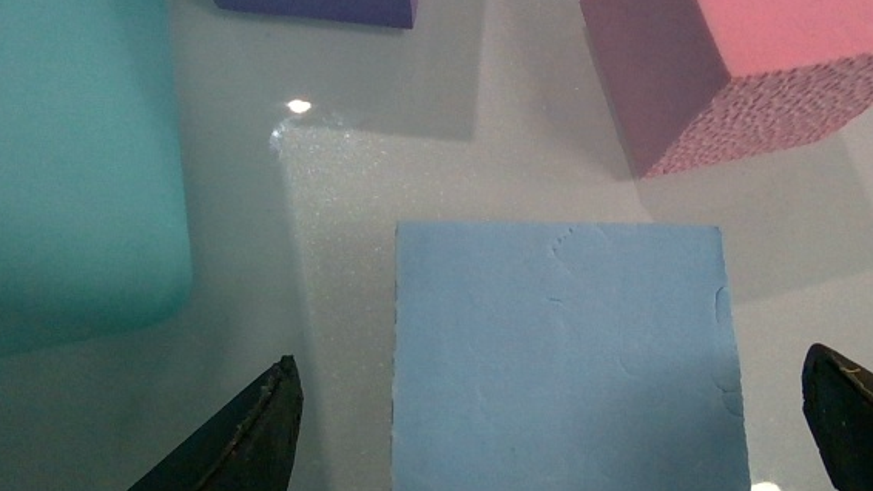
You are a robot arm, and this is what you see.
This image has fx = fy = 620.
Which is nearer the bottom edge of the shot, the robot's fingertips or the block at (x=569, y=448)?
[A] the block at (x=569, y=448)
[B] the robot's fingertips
A
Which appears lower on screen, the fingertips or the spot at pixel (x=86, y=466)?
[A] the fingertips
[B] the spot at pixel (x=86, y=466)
B
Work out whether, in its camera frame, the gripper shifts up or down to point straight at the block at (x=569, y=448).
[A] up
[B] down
B
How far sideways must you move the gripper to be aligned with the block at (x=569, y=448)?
0.006 metres right.
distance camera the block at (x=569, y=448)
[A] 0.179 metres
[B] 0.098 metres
B
